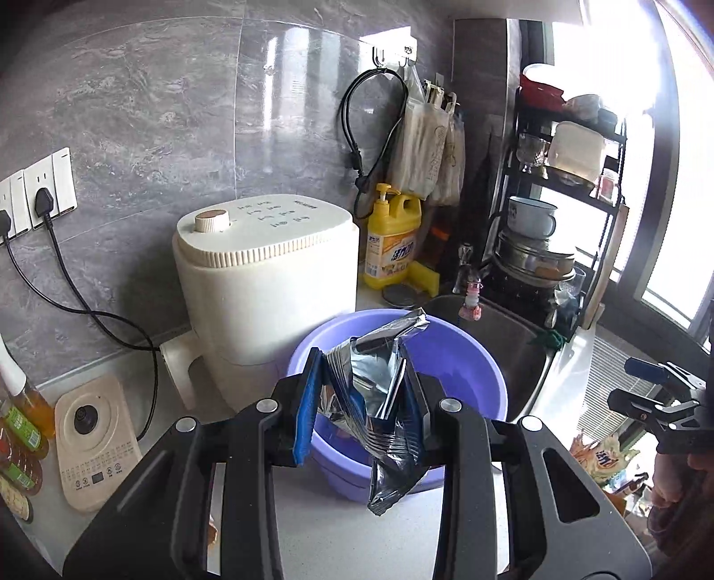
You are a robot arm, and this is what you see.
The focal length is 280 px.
Given 100 centimeters, is point (551, 288) nearer the camera than that?
Options: Yes | No
-> Yes
From the camera's point of view, which is nearer: point (375, 402) or point (339, 52)?
Options: point (375, 402) | point (339, 52)
-> point (375, 402)
Between point (196, 246) and point (433, 348), which is nearer the lens?
Options: point (196, 246) | point (433, 348)
-> point (196, 246)
For the log: distance between point (390, 314) and point (433, 348)?
Options: 1.3 centimeters | 6.3 centimeters | 2.2 centimeters | 3.7 centimeters
-> 6.3 centimeters
